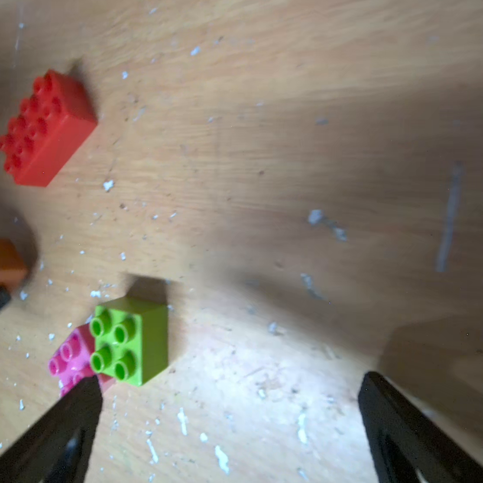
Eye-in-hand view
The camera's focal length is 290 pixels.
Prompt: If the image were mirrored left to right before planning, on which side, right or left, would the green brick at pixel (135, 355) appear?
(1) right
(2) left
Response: (1)

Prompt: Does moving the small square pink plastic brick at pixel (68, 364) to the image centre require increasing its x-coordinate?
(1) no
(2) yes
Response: (2)

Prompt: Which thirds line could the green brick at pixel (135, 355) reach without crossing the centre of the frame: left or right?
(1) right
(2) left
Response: (2)

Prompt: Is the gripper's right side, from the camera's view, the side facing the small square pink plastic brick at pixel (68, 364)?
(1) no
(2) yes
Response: (1)

